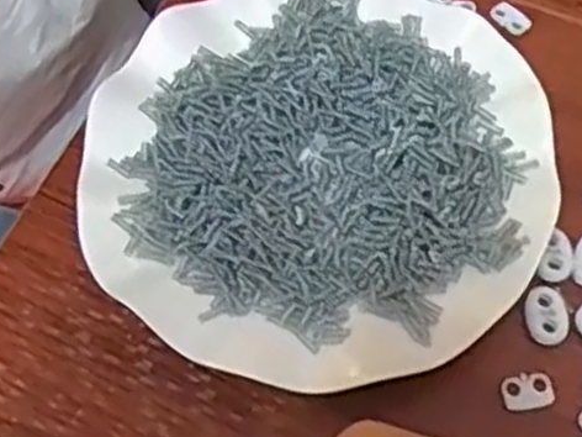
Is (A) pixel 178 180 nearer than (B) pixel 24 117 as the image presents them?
Yes

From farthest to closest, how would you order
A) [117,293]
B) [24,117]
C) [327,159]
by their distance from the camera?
[24,117] > [327,159] > [117,293]

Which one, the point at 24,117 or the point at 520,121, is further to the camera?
the point at 24,117

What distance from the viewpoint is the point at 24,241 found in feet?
1.22

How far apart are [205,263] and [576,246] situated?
0.484 feet

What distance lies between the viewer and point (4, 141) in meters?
0.76

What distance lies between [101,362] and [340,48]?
16.4cm

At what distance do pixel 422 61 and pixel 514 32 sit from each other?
0.06 m

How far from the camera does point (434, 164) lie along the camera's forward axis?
0.36m

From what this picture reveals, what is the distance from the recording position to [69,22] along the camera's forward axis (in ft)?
2.46

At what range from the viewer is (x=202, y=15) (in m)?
0.39

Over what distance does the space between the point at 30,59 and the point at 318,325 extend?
1.607ft

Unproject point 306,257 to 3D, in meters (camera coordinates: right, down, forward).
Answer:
(0.006, 0.015, 0.348)

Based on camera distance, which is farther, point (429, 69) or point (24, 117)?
point (24, 117)

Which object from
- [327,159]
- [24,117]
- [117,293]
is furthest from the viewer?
[24,117]

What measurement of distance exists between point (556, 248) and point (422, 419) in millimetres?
88

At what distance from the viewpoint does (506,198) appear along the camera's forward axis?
1.150 feet

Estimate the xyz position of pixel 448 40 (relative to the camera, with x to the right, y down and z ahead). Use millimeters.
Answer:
(68, -77, 383)

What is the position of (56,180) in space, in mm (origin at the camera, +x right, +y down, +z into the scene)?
(-100, -16, 379)

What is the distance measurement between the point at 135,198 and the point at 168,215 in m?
0.01

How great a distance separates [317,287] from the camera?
343mm

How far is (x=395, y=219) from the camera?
0.35 metres

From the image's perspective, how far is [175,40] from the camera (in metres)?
0.38
